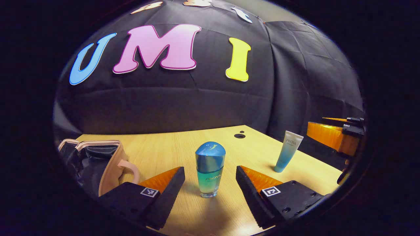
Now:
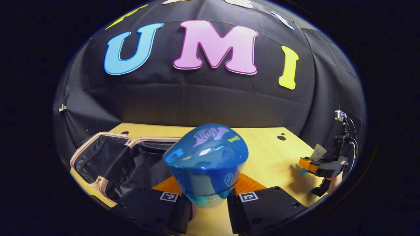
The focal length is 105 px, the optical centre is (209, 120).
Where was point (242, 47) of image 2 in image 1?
[180, 43]
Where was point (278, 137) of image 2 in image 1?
[235, 135]
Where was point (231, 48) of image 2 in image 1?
[167, 45]
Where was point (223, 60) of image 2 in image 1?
[158, 59]
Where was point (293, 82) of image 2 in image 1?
[244, 73]
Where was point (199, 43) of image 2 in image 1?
[137, 46]
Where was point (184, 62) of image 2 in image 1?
[122, 66]
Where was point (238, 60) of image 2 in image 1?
[174, 56]
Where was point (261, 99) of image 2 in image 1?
[205, 95]
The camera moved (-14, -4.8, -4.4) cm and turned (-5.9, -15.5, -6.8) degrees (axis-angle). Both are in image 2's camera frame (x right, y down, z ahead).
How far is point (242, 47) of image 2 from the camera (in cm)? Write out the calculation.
In image 1: (180, 43)
Lens distortion: too large to triangulate
Depth by eye ≈ 34.5 cm
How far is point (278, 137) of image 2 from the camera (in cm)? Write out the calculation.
In image 1: (235, 135)
Lens distortion: too large to triangulate
Depth by eye ≈ 49.5 cm
